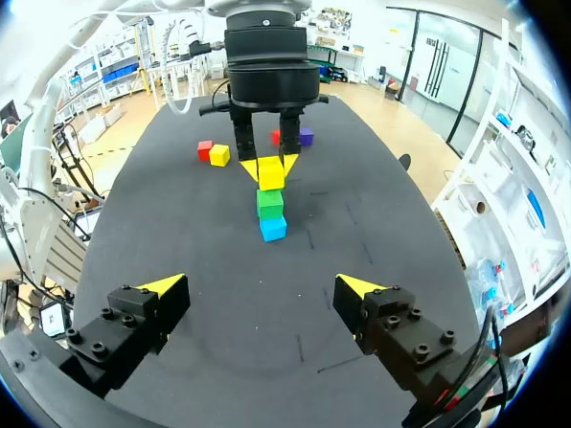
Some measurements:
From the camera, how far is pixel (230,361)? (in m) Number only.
0.179
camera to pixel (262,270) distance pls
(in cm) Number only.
25.6
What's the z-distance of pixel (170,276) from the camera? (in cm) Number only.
23.1
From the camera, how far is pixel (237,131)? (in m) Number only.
0.200
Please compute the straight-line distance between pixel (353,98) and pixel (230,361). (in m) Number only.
3.656
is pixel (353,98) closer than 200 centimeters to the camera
No.
